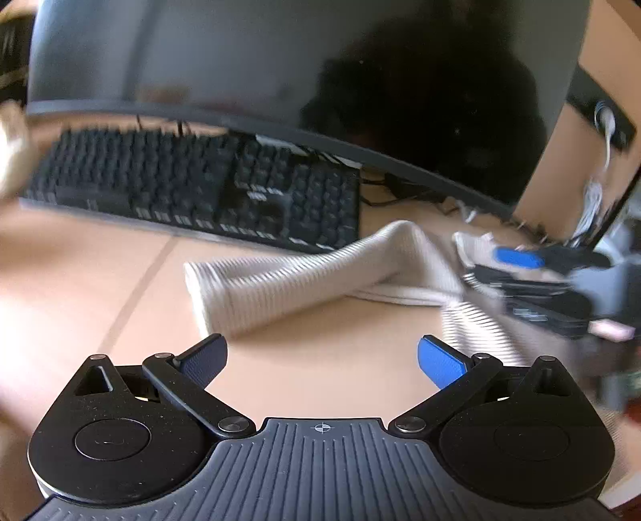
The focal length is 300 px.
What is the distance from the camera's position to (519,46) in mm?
205

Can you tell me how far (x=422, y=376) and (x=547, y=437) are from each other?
20.7cm

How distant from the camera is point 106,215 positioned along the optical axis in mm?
245

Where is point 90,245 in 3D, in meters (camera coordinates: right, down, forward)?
(-0.245, -0.009, 0.219)

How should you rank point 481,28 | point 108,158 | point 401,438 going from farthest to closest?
1. point 108,158
2. point 481,28
3. point 401,438

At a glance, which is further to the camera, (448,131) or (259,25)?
(448,131)

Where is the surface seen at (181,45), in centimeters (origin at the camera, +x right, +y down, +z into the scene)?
(-16.8, -23.1, 22.9)

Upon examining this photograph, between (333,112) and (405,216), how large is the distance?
19.4cm

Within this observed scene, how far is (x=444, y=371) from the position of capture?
10.4cm

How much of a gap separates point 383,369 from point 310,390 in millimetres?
67

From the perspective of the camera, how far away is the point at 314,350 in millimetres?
227

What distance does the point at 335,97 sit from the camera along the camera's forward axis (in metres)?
0.271

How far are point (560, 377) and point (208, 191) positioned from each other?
0.302 m

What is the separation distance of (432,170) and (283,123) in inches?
6.79

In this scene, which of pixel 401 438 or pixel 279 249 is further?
pixel 279 249

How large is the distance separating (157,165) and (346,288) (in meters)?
0.237

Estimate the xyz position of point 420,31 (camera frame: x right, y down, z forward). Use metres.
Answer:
(0.086, -0.219, 0.216)

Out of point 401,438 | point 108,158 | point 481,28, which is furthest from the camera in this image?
point 108,158

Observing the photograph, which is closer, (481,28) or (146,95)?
(481,28)

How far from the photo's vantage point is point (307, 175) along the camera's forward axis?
31.9 cm

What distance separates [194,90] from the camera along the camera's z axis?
264mm

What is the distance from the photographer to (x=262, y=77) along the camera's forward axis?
25.8 centimetres

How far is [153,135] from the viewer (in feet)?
0.917
